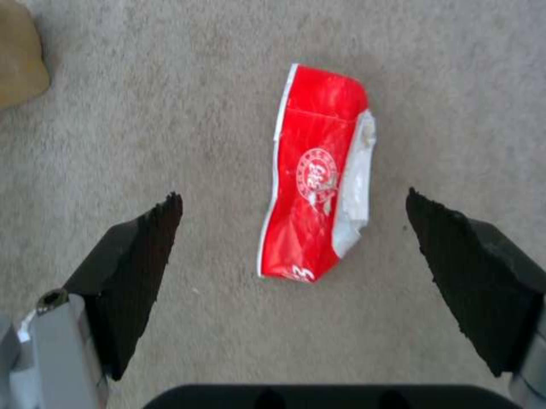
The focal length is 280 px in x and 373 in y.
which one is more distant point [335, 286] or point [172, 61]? point [172, 61]
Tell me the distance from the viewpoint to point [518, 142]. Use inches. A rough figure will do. 10
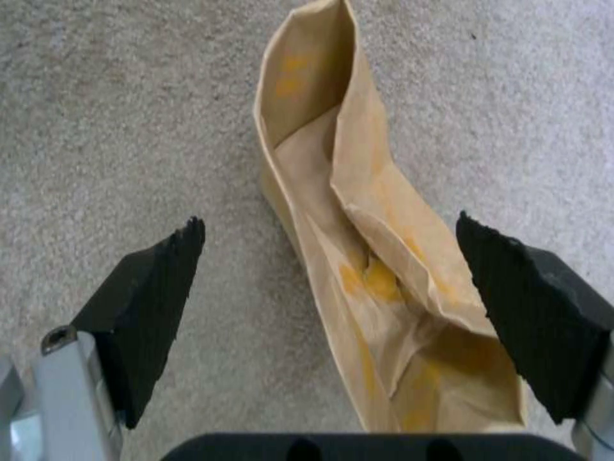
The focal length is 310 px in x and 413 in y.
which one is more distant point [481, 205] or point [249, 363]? point [481, 205]
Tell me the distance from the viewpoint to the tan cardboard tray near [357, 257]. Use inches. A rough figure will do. 8
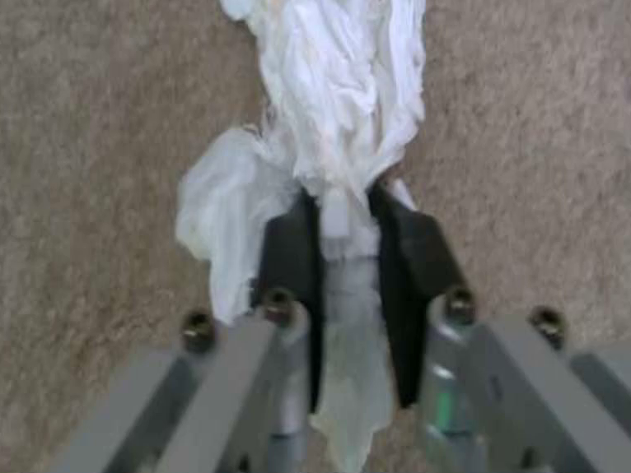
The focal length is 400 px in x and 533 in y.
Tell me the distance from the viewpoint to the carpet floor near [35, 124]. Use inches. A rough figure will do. 5
